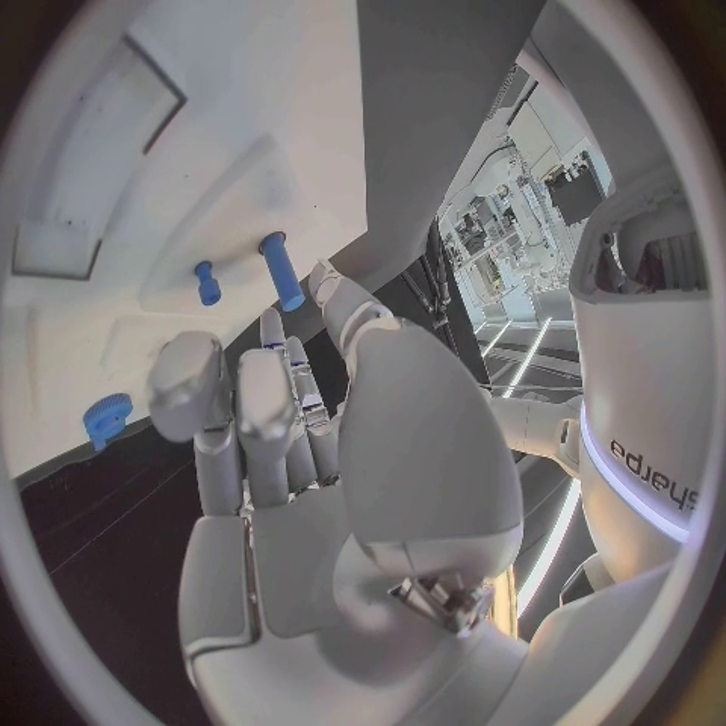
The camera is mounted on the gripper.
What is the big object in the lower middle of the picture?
A grey robot hand
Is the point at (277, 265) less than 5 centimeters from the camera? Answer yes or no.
No
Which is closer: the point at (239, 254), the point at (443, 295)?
The point at (239, 254)
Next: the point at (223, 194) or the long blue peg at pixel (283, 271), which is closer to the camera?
The point at (223, 194)
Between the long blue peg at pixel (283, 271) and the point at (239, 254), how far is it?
3.5 centimeters
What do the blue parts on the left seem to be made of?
They seem to be made of plastic.
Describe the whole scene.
A grey robotic hand reaches toward a pale surface with a few blue parts on or near it. To the right is a white robot body with a glowing strip and dark lettering. Behind it are a cluttered area of equipment and bright lines of light on a dark floor.
